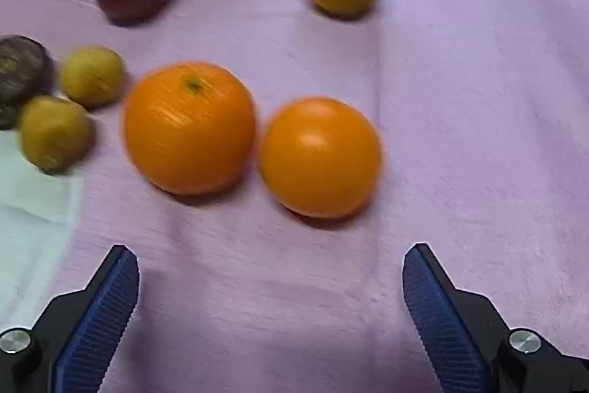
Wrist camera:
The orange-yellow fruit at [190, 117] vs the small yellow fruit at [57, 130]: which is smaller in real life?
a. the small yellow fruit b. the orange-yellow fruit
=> a
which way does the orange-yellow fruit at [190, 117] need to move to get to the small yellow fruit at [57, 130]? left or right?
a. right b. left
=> b
